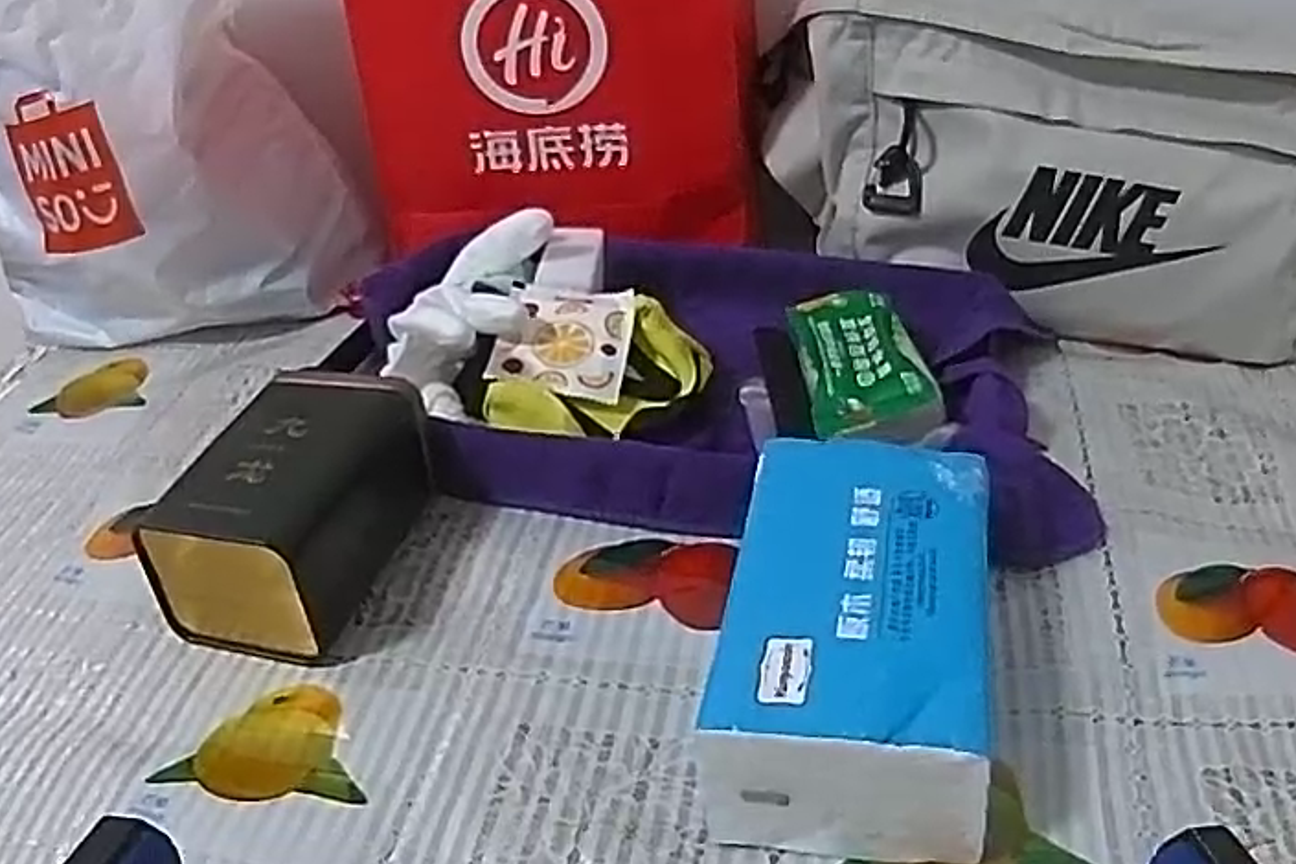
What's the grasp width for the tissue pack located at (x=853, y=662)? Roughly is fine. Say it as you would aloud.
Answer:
Nine centimetres.
